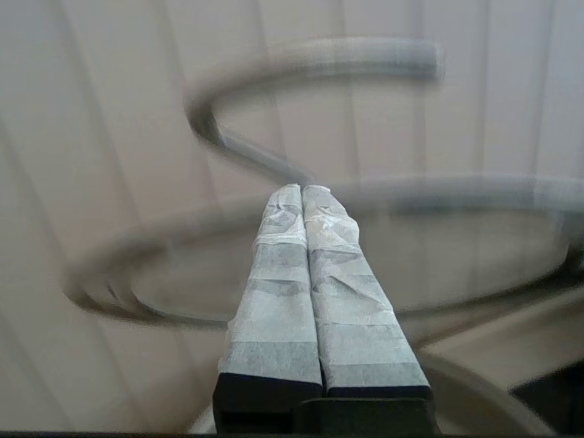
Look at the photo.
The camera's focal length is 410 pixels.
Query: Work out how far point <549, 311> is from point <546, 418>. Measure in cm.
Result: 16.4 cm.
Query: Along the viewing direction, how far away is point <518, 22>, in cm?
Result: 41.0 cm.
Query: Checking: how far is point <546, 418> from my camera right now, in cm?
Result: 46.3 cm.
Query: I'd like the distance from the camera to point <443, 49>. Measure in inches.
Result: 15.7 in.
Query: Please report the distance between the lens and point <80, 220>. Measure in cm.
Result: 35.1 cm.
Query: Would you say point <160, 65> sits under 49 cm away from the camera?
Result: Yes.
